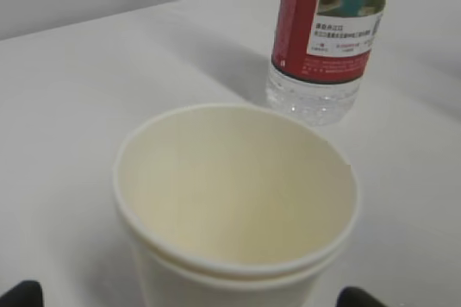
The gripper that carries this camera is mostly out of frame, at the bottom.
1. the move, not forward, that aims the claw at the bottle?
80 millimeters right and 68 millimeters up
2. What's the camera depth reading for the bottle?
Around 255 millimeters
